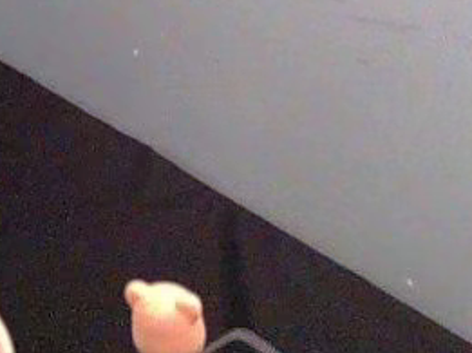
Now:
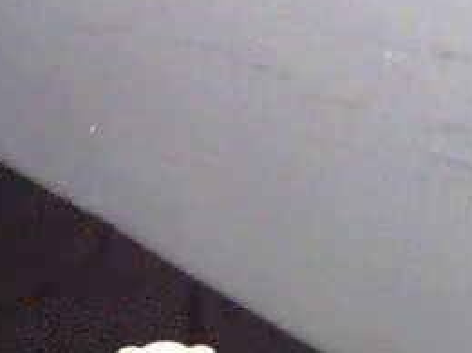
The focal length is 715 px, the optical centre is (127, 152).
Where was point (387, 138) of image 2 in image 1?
[436, 62]
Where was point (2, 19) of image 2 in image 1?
out of view
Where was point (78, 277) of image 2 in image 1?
[119, 193]
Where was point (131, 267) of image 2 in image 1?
[169, 186]
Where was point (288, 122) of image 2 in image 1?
[335, 45]
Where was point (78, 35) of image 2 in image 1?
out of view
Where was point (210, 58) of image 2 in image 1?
out of view
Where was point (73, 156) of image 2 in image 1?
[114, 80]
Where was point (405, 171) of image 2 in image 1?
[452, 94]
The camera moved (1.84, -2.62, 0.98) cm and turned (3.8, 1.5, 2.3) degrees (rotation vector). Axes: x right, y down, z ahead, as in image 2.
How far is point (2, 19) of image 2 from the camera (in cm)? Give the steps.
Match in image 1: out of view, so can't triangulate
Depth ≈ 68.7 cm
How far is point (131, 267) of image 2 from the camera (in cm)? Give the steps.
Match in image 1: (169, 186)
Lens distortion: small
With the camera's turn undone = (169, 186) rotated by (-3.8, -1.5, -2.3) degrees = (153, 232)
Disparity in y = 232 - 267 = -35 px
Pixels from centre = 232 - 152 = 80 px
Depth = (focal length × move down - pixels from centre × move ahead) / disparity = (715 × (-2.62) - 80 × 0.98) / (-35) = (-1873.3 - 78.4) / (-35) = -1951.7 / (-35) = 55.8 cm
